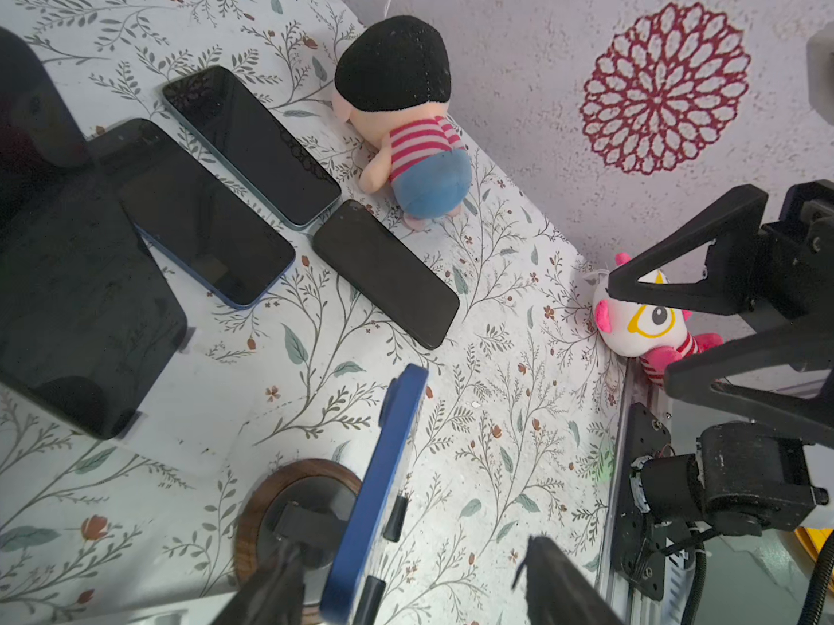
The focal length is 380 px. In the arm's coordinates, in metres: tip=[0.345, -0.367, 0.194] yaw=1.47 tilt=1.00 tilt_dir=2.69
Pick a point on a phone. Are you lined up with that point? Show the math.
Phone: at (209, 98)
Going straight down, the gripper lands at: (273, 547)
Gap right in the image ≈ -0.104 m
Gap up in the image ≈ 0.321 m
Image right, in the arm's axes = (cos(yaw), sin(yaw)) = (cos(1.47), sin(1.47)) = (0.101, 0.995)
Image up, in the arm's axes = (-sin(yaw), cos(yaw)) = (-0.995, 0.101)
Move = gap right · image right + gap up · image up = -0.104 · (0.101, 0.995) + 0.321 · (-0.995, 0.101) = (-0.330, -0.071) m
Target = tip + move = (0.345, -0.367) + (-0.330, -0.071) = (0.015, -0.438) m
Length of the move = √((-0.330)² + (-0.071)²) = 0.338 m
Lined up (within 0.02 m)? 0.338 ≥ 0.02, so no
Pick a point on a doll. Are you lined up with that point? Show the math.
Doll: at (392, 79)
Going straight down, the gripper lands at: (273, 547)
Gap right in the image ≈ 0.035 m
Gap up in the image ≈ 0.354 m
Image right, in the arm's axes = (cos(yaw), sin(yaw)) = (cos(1.47), sin(1.47)) = (0.101, 0.995)
Image up, in the arm's axes = (-sin(yaw), cos(yaw)) = (-0.995, 0.101)
Move = gap right · image right + gap up · image up = 0.035 · (0.101, 0.995) + 0.354 · (-0.995, 0.101) = (-0.349, 0.071) m
Target = tip + move = (0.345, -0.367) + (-0.349, 0.071) = (-0.004, -0.296) m
Length of the move = √((-0.349)² + 0.071²) = 0.356 m
Lined up (within 0.02 m)? 0.356 ≥ 0.02, so no
